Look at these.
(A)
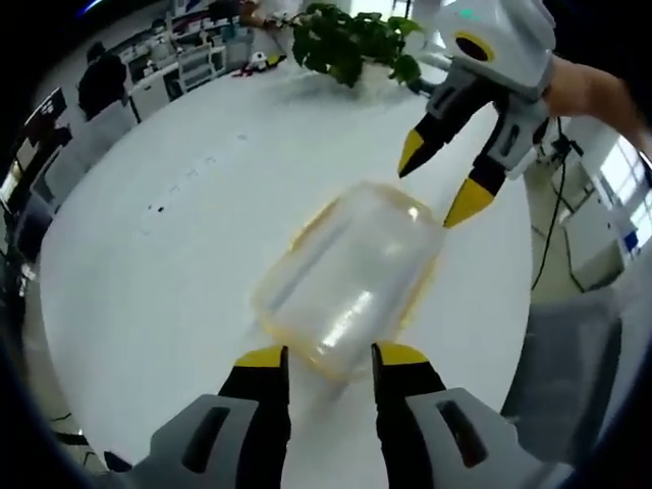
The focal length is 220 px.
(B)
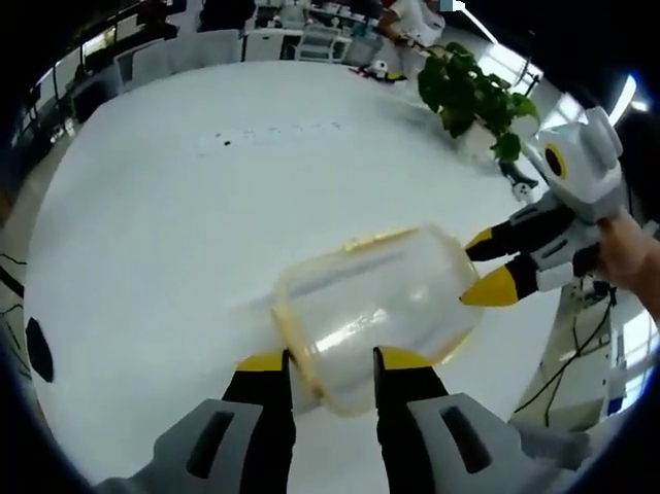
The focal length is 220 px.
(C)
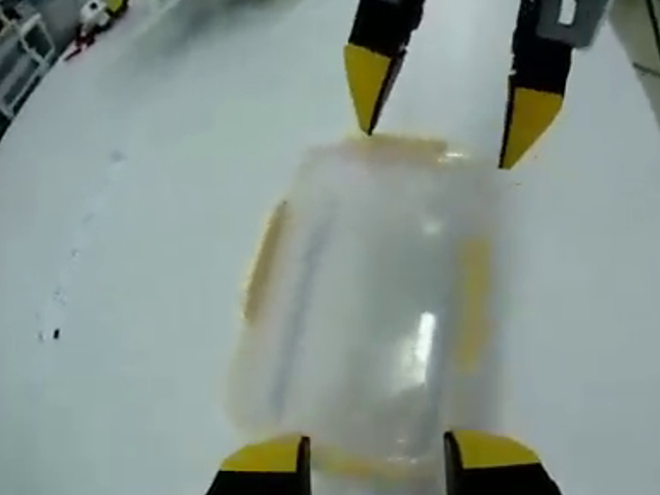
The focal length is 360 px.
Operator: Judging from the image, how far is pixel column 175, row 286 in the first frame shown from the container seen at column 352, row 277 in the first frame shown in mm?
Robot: 219 mm
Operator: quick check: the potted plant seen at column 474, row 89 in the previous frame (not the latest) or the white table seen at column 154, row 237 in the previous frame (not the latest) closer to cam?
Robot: the white table
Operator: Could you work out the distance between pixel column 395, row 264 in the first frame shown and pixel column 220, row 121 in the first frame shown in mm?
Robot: 489 mm
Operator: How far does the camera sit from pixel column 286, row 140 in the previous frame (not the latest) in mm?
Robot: 314 mm
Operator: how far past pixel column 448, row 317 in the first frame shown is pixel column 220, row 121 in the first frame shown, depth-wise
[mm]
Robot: 181 mm
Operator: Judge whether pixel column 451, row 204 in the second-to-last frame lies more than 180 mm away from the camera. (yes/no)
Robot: yes
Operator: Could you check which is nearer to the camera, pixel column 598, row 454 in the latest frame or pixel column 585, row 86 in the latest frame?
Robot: pixel column 598, row 454 in the latest frame
